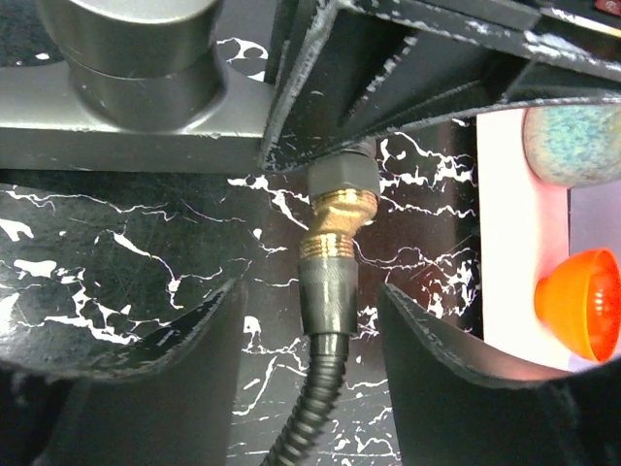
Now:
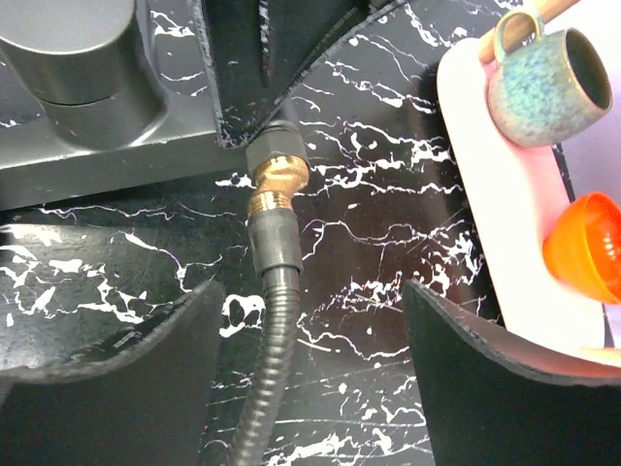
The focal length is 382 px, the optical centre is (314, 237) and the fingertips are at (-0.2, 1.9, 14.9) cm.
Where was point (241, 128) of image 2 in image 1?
[291, 157]
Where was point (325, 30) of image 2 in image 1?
[434, 92]
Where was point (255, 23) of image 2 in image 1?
[366, 70]
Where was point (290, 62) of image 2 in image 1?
[380, 110]
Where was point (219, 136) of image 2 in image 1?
[264, 157]
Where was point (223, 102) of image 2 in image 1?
[285, 128]
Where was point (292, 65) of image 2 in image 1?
[380, 113]
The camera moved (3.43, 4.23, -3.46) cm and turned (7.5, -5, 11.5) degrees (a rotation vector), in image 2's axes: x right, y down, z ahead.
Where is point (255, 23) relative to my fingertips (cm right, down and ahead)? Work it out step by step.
Same point in image 1: (366, 70)
Lens distortion: small
Corrected for the turn = (366, 70) rotated by (-7.5, 5, -11.5) degrees = (368, 115)
Shift in x = 368 − 255 = 113 px
Pixels from centre = 368 − 314 = 54 px
Depth = (focal length × move right − pixels from centre × move ahead) ÷ shift = (382 × 3.43 − 54 × (-3.46)) ÷ 113 = (1310.26 − (-186.84)) ÷ 113 = 1497.1 ÷ 113 = 13.2 cm
Right of the camera = (x − centre x) × depth ÷ focal length = (255 − 314) × 13.2 ÷ 382 = -2.0 cm
Down from the camera = (y − centre y) × depth ÷ focal length = (23 − 237) × 13.2 ÷ 382 = -7.4 cm
From the fingertips = (right, down, depth) − fingertips = (-2.0, -7.4, 13.2) − (-0.2, 1.9, 14.9) = (-1.8, -9.3, -1.7) cm
Is that point where the fingertips would close? no
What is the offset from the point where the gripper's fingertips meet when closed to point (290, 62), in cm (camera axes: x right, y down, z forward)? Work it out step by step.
Same point in image 1: (380, 110)
Lens distortion: small
Corrected for the turn = (380, 110) rotated by (-7.5, 5, -11.5) degrees = (390, 148)
Shift in x = 390 − 290 = 100 px
Pixels from centre = 390 − 314 = 76 px
Depth = (focal length × move right − pixels from centre × move ahead) ÷ shift = (382 × 3.43 − 76 × (-3.46)) ÷ 100 = (1310.26 − (-262.96)) ÷ 100 = 1573.22 ÷ 100 = 15.7 cm
Right of the camera = (x − centre x) × depth ÷ focal length = (290 − 314) × 15.7 ÷ 382 = -1.0 cm
Down from the camera = (y − centre y) × depth ÷ focal length = (62 − 237) × 15.7 ÷ 382 = -7.2 cm
From the fingertips = (right, down, depth) − fingertips = (-1.0, -7.2, 15.7) − (-0.2, 1.9, 14.9) = (-0.8, -9.1, 0.8) cm
Is that point where the fingertips would close? no
